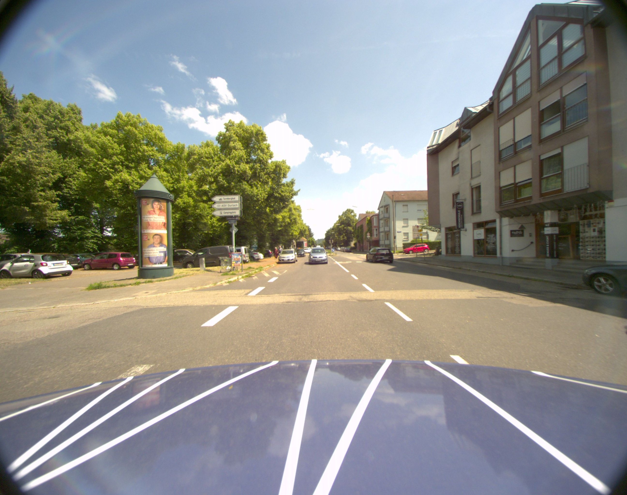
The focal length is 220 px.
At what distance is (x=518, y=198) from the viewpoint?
1263cm

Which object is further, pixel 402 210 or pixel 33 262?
pixel 402 210

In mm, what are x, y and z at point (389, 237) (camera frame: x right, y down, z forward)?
(15546, -2500, 45619)

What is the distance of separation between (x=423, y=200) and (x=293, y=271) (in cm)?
3781

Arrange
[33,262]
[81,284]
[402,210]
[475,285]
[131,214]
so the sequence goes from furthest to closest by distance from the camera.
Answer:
1. [402,210]
2. [131,214]
3. [33,262]
4. [81,284]
5. [475,285]

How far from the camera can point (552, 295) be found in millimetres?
7632

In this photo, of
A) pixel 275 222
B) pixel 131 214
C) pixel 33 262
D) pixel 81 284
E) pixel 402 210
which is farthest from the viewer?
pixel 402 210

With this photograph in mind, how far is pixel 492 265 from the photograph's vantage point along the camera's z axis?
15223mm

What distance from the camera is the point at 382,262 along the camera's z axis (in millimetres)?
18940

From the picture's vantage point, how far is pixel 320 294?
8279 mm

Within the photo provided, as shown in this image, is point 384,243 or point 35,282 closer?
point 35,282

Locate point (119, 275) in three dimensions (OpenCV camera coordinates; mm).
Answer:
(-13792, 1804, 15526)

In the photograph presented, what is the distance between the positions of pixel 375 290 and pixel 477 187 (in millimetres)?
13953

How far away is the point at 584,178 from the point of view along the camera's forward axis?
376 inches

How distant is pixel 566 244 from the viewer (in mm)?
11953

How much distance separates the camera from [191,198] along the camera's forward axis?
32.3m

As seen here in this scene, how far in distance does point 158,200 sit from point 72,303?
5.49 meters

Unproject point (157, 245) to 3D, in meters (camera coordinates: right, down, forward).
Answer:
(-7.83, -0.21, 10.98)

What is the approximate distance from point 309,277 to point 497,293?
27.1ft

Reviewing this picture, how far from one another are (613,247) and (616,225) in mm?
924

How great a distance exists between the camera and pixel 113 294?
8.93 meters

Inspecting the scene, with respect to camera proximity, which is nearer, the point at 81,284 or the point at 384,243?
the point at 81,284

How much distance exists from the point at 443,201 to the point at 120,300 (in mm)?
23804
